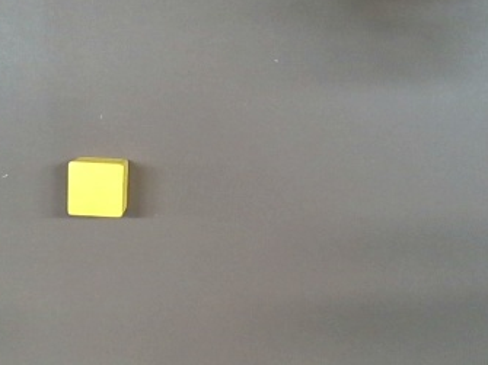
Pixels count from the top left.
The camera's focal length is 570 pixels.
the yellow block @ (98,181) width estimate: 5.3 cm
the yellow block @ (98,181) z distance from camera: 51.1 cm
